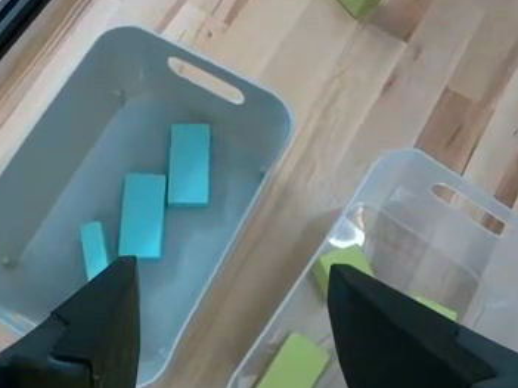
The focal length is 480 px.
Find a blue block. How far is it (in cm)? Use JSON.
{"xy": [188, 194], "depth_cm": 34.4}
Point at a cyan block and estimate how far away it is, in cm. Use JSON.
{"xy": [92, 229], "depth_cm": 31.9}
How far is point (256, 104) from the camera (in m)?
0.312
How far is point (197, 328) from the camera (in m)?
0.337
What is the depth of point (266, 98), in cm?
29.9
